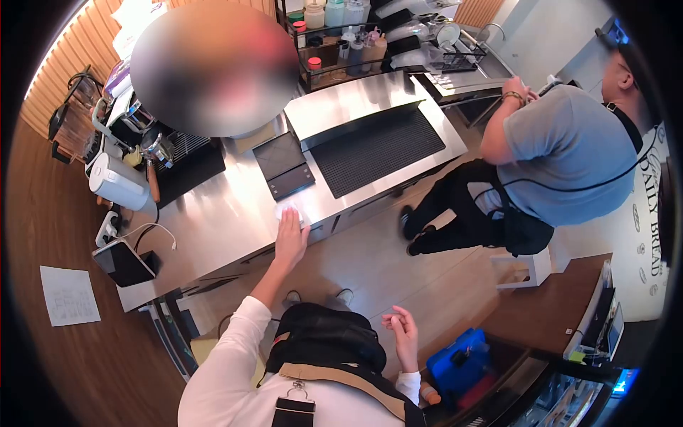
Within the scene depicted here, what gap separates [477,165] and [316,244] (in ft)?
3.16

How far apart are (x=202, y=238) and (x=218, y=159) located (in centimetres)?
52.8

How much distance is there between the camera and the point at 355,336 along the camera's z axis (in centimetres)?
45.3

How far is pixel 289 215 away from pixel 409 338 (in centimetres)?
43.1

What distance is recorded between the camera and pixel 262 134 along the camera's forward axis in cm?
62.3

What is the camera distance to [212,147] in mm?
587

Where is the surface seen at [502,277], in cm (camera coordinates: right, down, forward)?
(129.9, 53.1, 135.3)

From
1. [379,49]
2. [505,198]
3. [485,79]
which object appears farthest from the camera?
[485,79]

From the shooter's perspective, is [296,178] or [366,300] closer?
[296,178]

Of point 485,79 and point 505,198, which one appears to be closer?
point 505,198

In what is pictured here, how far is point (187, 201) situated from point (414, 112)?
3.498 ft

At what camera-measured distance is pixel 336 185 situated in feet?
2.08

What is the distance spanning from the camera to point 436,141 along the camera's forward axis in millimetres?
697

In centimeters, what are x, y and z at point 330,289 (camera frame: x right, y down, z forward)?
(-6.6, 47.0, 126.3)

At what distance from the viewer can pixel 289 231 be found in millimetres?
541

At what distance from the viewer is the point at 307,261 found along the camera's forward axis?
1283 mm

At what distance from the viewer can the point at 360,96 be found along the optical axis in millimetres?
1067

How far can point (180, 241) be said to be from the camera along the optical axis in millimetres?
877

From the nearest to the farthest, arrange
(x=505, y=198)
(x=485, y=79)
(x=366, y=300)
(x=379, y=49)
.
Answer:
(x=505, y=198) → (x=379, y=49) → (x=485, y=79) → (x=366, y=300)

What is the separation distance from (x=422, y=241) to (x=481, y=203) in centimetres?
76.3

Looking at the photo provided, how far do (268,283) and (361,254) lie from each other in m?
0.86

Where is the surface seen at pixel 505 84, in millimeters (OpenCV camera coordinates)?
(542, -420, 474)
